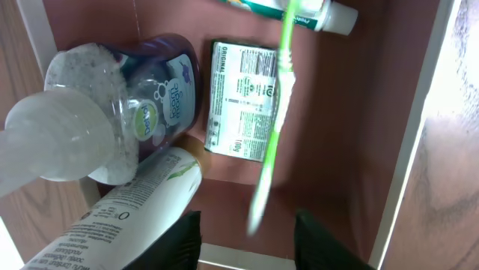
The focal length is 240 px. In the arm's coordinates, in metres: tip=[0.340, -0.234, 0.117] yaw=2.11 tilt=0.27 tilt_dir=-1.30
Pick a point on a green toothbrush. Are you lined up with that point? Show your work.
Green toothbrush: pixel (273, 140)
Going straight down, the gripper lands at: (274, 133)
Gap right in the picture ≈ -0.001 m
Gap up in the picture ≈ -0.007 m
Picture right, in the arm's axes = (cos(yaw), sin(yaw)) = (cos(2.11), sin(2.11)) = (-0.513, 0.858)
Picture up, in the arm's axes = (-sin(yaw), cos(yaw)) = (-0.858, -0.513)
Move = gap right · picture right + gap up · picture up = -0.001 · (-0.513, 0.858) + (-0.007) · (-0.858, -0.513) = (0.007, 0.003) m
New position = tip + move = (0.340, -0.234) + (0.007, 0.003) = (0.347, -0.231) m
Length of the move = √(0.007² + 0.003²) = 0.008 m
Lined up (within 0.02 m)? 0.008 < 0.02, so yes
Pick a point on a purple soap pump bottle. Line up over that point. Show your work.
Purple soap pump bottle: pixel (153, 97)
Going straight down, the gripper lands at: (274, 133)
Gap right in the picture ≈ -0.063 m
Gap up in the picture ≈ 0.034 m
Picture right, in the arm's axes = (cos(yaw), sin(yaw)) = (cos(2.11), sin(2.11)) = (-0.513, 0.858)
Picture up, in the arm's axes = (-sin(yaw), cos(yaw)) = (-0.858, -0.513)
Move = gap right · picture right + gap up · picture up = -0.063 · (-0.513, 0.858) + 0.034 · (-0.858, -0.513) = (0.003, -0.071) m
New position = tip + move = (0.340, -0.234) + (0.003, -0.071) = (0.343, -0.305) m
Length of the move = √(0.003² + (-0.071)²) = 0.071 m
Lined up already (within 0.02 m)? 0.071 ≥ 0.02, so no
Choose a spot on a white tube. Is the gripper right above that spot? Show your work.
White tube: pixel (131, 214)
Going straight down, the gripper lands at: (274, 133)
Gap right in the picture ≈ -0.071 m
Gap up in the picture ≈ -0.030 m
Picture right, in the arm's axes = (cos(yaw), sin(yaw)) = (cos(2.11), sin(2.11)) = (-0.513, 0.858)
Picture up, in the arm's axes = (-sin(yaw), cos(yaw)) = (-0.858, -0.513)
Move = gap right · picture right + gap up · picture up = -0.071 · (-0.513, 0.858) + (-0.030) · (-0.858, -0.513) = (0.062, -0.046) m
New position = tip + move = (0.340, -0.234) + (0.062, -0.046) = (0.402, -0.280) m
Length of the move = √(0.062² + (-0.046)²) = 0.077 m
Lined up (within 0.02 m)? 0.077 ≥ 0.02, so no
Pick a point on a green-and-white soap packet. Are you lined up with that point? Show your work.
Green-and-white soap packet: pixel (238, 101)
Going straight down, the gripper lands at: (274, 133)
Gap right in the picture ≈ -0.027 m
Gap up in the picture ≈ 0.022 m
Picture right, in the arm's axes = (cos(yaw), sin(yaw)) = (cos(2.11), sin(2.11)) = (-0.513, 0.858)
Picture up, in the arm's axes = (-sin(yaw), cos(yaw)) = (-0.858, -0.513)
Move = gap right · picture right + gap up · picture up = -0.027 · (-0.513, 0.858) + 0.022 · (-0.858, -0.513) = (-0.005, -0.034) m
New position = tip + move = (0.340, -0.234) + (-0.005, -0.034) = (0.335, -0.268) m
Length of the move = √((-0.005)² + (-0.034)²) = 0.034 m
Lined up (within 0.02 m)? 0.034 ≥ 0.02, so no
